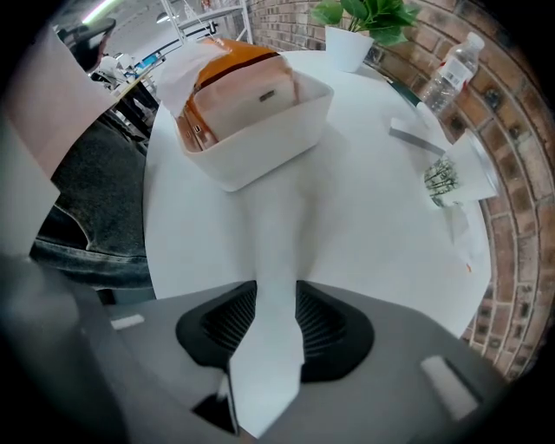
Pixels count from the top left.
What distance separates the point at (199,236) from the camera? About 0.119 meters from the camera.
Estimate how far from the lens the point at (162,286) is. Maybe 0.111 meters.
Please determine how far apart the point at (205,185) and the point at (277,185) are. Close to 0.078 meters.
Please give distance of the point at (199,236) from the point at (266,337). 0.119 meters
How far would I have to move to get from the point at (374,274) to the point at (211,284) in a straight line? That's roughly 0.153 meters.
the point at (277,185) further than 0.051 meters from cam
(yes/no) yes
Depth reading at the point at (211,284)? The depth is 0.110 meters.
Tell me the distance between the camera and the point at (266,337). I'd estimate 0.100 meters.
